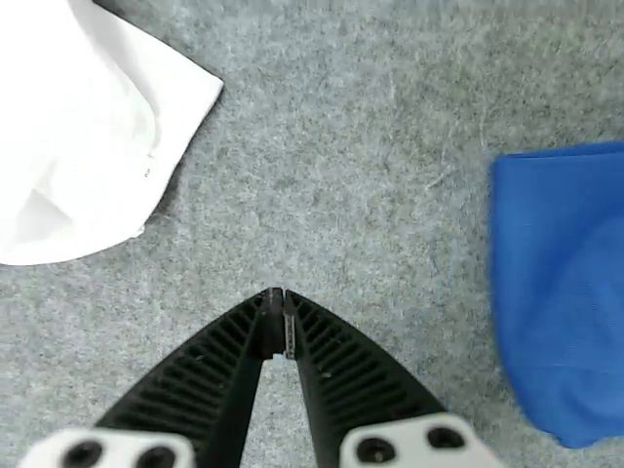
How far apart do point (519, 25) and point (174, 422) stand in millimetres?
207

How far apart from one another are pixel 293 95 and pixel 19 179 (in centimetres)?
13.8

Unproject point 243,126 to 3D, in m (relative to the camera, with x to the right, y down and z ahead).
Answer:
(-0.027, -0.049, 0.209)

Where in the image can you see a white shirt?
(79,136)

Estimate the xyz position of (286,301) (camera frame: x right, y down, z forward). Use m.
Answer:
(-0.004, 0.021, 0.131)

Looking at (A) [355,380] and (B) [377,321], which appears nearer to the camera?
(A) [355,380]

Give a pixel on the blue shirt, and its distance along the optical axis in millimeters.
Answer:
(565, 293), 224 millimeters

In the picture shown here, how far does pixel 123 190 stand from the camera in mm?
217

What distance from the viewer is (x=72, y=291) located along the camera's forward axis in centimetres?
23.8

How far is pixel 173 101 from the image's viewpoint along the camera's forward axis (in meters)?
0.20

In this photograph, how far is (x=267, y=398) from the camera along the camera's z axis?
10.18 inches

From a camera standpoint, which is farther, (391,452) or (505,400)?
(505,400)

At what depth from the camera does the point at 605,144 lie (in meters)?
0.21

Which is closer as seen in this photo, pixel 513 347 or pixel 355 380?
pixel 355 380

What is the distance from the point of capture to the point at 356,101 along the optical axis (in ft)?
0.67

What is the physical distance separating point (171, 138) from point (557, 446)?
11.20 inches

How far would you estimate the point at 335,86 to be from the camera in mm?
203

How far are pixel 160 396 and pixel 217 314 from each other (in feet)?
0.51

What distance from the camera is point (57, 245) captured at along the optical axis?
0.740ft
